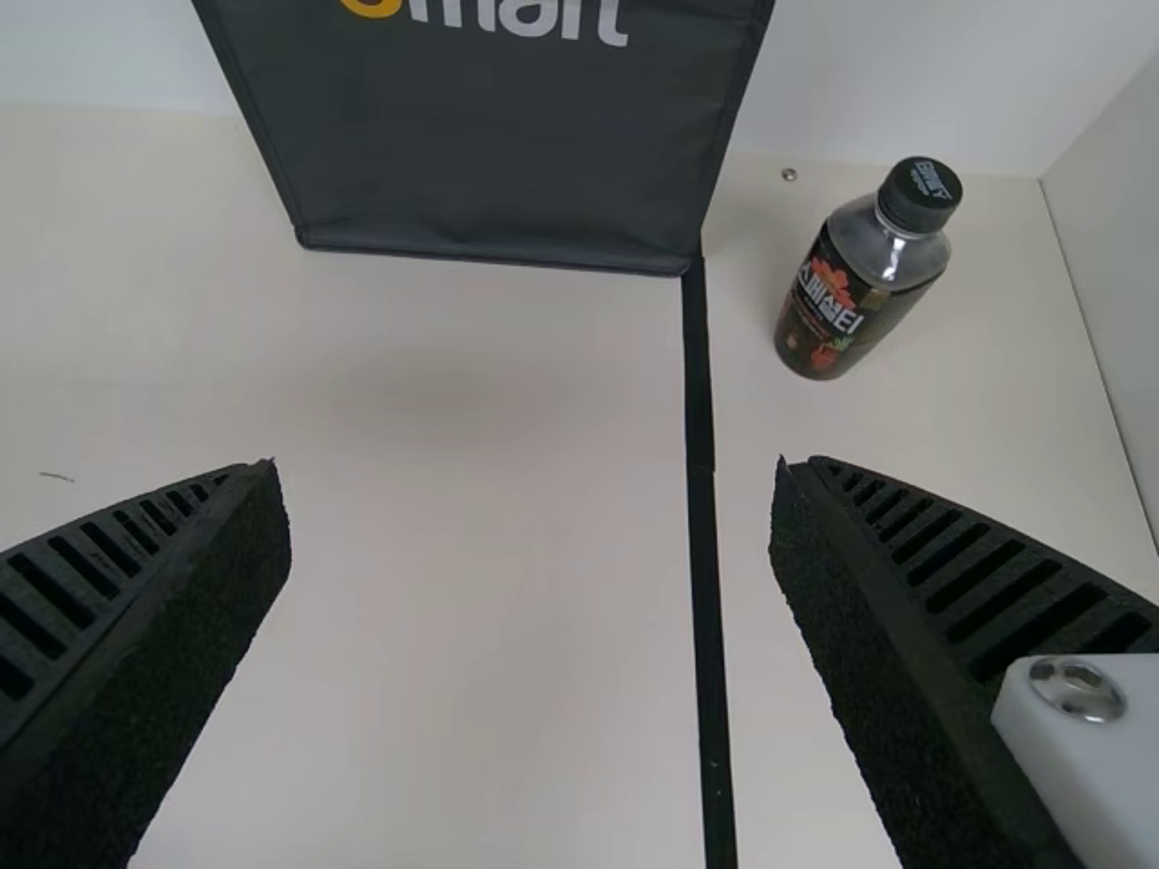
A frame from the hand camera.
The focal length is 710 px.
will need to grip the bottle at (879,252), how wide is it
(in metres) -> 0.070
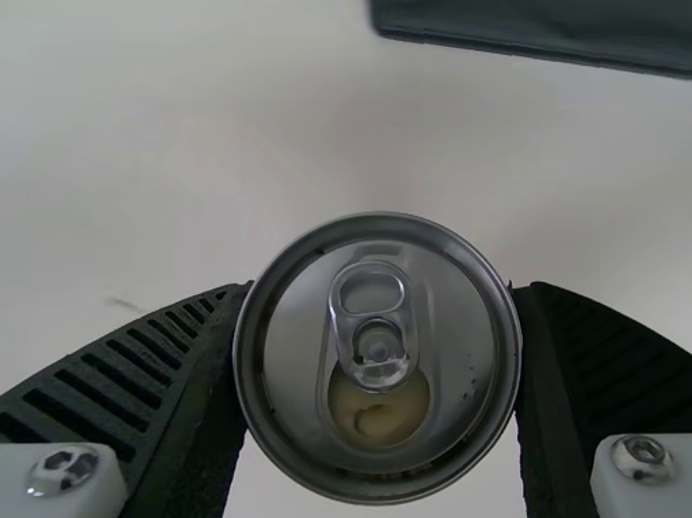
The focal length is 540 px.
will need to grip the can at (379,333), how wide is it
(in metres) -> 0.052
